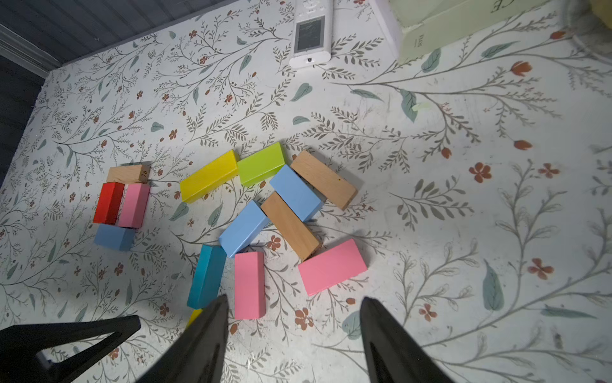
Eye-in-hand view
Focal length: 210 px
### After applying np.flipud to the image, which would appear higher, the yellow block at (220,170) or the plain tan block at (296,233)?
the plain tan block

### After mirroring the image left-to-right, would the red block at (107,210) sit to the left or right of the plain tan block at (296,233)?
right

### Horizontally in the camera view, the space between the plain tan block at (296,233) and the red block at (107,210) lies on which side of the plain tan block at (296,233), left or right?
left

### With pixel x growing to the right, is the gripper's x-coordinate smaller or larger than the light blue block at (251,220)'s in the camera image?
larger

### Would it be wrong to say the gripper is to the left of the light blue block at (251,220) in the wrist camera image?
yes

